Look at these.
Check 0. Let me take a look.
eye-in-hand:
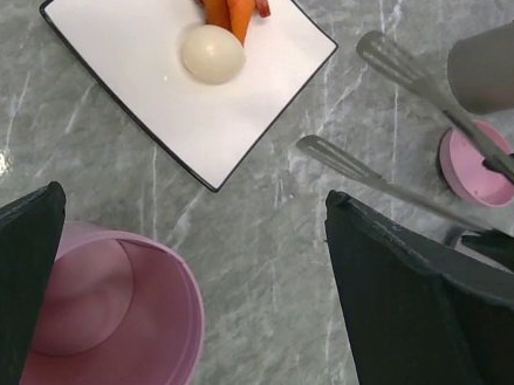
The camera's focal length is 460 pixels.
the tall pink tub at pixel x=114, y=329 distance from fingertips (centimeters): 27
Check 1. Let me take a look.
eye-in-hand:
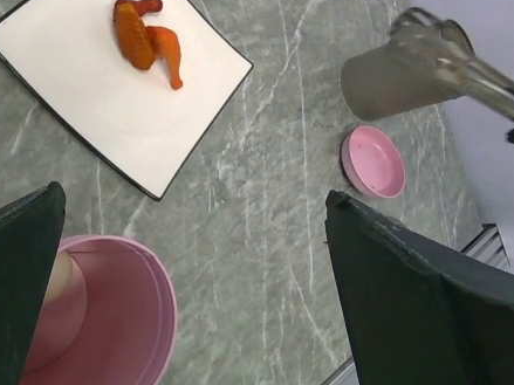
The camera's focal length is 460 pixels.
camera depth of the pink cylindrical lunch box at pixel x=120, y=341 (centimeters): 33
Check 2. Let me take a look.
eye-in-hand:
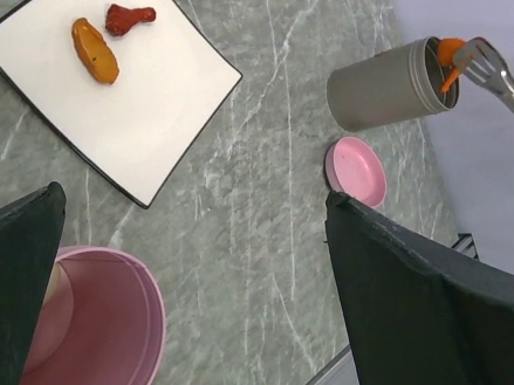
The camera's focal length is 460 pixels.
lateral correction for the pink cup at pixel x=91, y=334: left
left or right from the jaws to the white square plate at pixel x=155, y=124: left
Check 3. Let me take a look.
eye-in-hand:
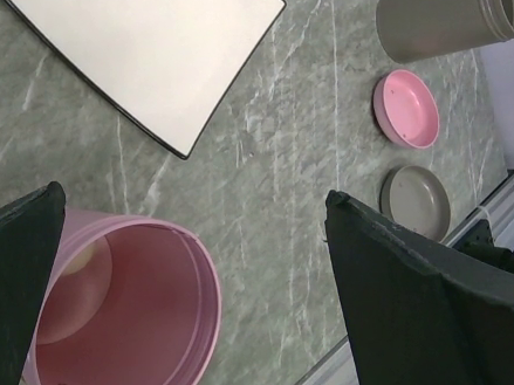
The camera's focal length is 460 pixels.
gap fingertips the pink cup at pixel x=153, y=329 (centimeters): 18
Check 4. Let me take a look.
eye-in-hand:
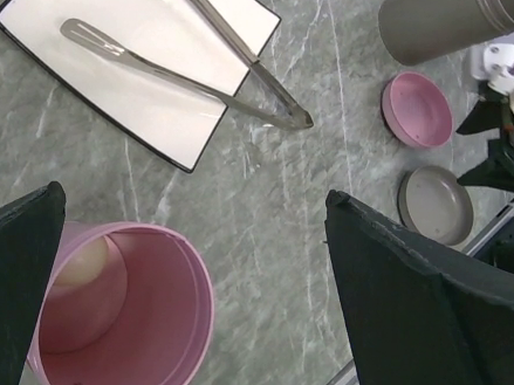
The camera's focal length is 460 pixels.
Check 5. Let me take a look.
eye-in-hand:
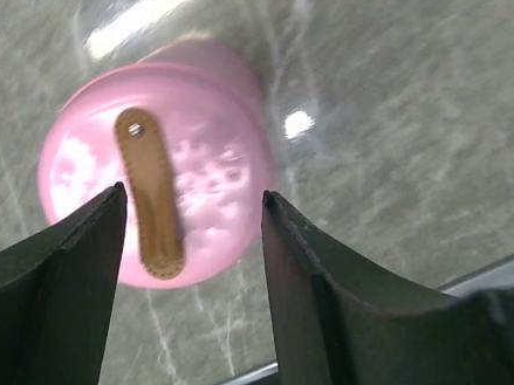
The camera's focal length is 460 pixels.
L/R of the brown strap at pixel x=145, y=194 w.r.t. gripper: left
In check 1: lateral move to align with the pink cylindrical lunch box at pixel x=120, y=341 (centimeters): 6 to the left
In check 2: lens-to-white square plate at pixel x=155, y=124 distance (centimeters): 49
